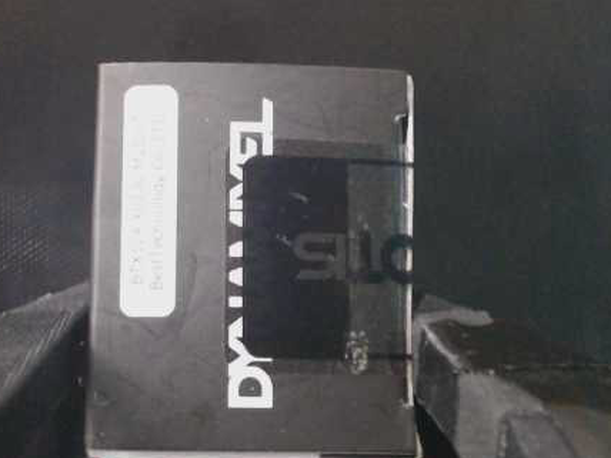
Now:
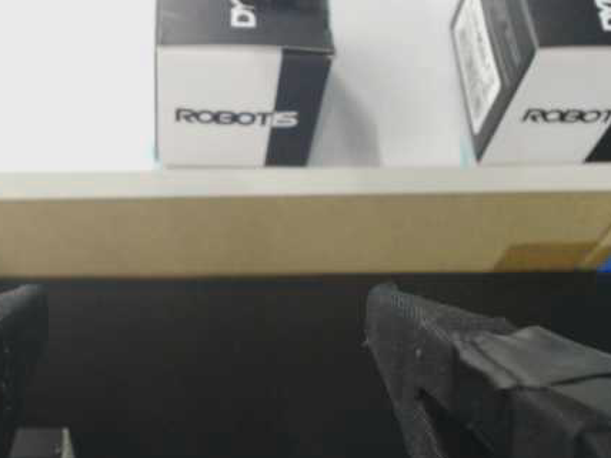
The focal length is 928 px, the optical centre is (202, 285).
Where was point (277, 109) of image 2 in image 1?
out of view
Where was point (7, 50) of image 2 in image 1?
out of view
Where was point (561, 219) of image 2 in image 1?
out of view
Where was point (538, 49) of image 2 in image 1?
out of view
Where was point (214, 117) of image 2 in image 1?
out of view
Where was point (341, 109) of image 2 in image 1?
out of view
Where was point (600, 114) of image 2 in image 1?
out of view
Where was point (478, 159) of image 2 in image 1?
out of view
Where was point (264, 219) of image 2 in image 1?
out of view
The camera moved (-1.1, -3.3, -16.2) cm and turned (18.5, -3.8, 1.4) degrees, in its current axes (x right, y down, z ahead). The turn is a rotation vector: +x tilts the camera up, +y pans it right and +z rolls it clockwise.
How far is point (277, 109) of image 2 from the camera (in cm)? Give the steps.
In image 1: out of view, so can't triangulate
Depth by eye ≈ 26.7 cm
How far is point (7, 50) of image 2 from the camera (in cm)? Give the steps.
In image 1: out of view, so can't triangulate
Depth by eye ≈ 31.3 cm
